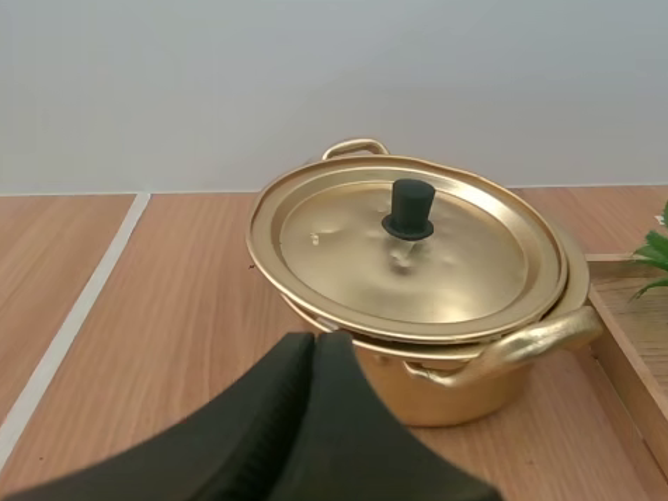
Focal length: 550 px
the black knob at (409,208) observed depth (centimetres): 28
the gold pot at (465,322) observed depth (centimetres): 24
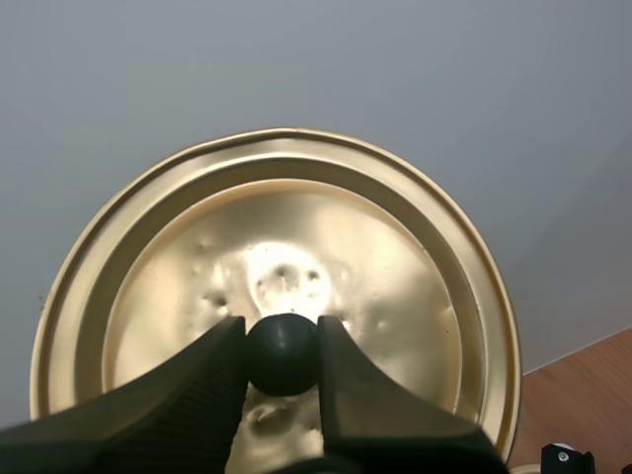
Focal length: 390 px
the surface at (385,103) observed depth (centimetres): 28
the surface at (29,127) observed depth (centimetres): 24
